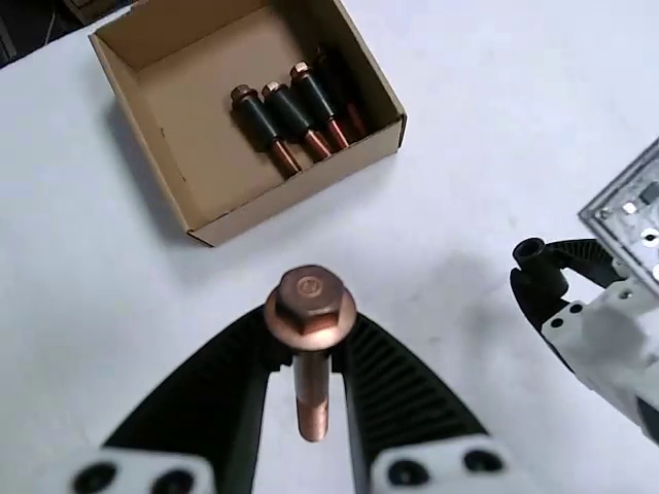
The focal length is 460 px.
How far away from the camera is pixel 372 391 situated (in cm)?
10.0

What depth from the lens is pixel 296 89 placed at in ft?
1.062

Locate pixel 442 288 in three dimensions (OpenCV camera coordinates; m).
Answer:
(0.073, 0.028, 0.304)

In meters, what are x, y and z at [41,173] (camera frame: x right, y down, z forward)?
(-0.211, -0.053, 0.341)

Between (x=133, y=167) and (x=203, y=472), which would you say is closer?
(x=203, y=472)

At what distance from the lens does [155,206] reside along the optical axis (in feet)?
1.081

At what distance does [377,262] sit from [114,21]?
230mm

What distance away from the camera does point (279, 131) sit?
31.8cm

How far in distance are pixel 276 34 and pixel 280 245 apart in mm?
159

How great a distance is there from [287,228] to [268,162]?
0.165 feet

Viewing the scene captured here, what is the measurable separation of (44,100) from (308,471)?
1.073 feet

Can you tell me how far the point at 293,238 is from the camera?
12.52 inches

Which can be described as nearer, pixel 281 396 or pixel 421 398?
pixel 421 398

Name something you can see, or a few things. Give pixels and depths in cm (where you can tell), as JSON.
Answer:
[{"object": "cardboard box", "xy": [155, 124], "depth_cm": 33.5}, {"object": "copper bolt", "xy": [310, 298]}]

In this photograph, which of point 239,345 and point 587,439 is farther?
point 587,439

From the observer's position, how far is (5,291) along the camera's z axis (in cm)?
32.5

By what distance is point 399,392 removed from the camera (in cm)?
9.8

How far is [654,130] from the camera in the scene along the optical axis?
1.024 ft
